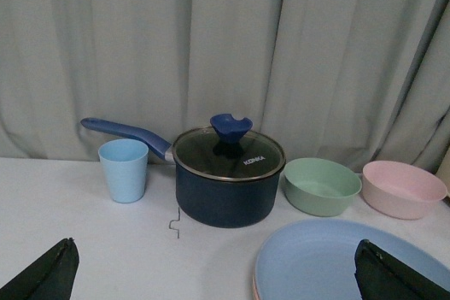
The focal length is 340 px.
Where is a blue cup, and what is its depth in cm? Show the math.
Pixel: (128, 184)
Endpoints: (123, 139), (123, 202)
Span in pixels = 202 − 139 = 63 px
Actual span ≈ 10.2 cm
Distance = focal length × actual span ÷ span in pixels = 340 × 10.2 ÷ 63 = 55.0 cm
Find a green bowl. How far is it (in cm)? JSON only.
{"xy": [321, 186], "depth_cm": 59.2}
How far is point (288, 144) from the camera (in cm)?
60.0
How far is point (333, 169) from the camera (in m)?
0.58
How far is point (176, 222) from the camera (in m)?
0.52
